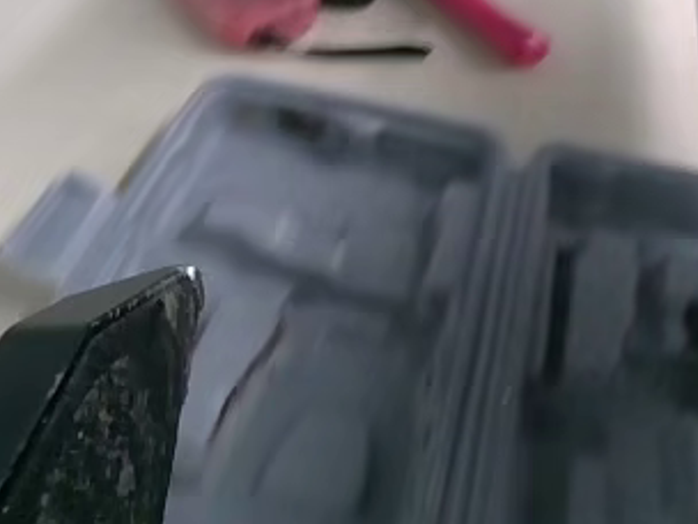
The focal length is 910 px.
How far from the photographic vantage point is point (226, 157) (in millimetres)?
322

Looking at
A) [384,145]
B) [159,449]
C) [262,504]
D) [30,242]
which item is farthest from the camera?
[384,145]

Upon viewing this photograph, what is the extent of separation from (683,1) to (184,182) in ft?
0.936

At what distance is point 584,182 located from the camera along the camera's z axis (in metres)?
0.322

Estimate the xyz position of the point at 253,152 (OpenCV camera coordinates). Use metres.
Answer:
(-0.033, -0.039, 0.326)

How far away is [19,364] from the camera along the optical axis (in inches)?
2.89

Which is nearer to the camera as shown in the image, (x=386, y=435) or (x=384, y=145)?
(x=386, y=435)

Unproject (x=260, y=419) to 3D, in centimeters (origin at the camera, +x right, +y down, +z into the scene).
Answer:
(-2.3, 4.2, 24.9)

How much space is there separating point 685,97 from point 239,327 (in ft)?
0.759

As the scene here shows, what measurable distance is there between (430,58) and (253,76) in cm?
8.5

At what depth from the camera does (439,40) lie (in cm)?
40.7

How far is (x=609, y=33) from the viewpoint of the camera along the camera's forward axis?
41.9cm

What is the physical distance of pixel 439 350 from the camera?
0.262 meters

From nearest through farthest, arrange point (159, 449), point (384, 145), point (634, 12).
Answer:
point (159, 449), point (384, 145), point (634, 12)

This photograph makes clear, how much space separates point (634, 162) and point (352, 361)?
14.1cm

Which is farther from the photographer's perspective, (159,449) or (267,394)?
(267,394)

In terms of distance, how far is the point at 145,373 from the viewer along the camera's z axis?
0.088 metres

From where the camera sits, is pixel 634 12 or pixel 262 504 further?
pixel 634 12

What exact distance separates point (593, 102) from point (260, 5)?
15.2cm

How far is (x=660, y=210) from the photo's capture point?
31.4cm

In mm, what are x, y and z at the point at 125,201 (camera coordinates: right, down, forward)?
(-72, -20, 299)

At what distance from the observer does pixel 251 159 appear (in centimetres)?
32.2

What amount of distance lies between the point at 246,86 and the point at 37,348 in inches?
11.30
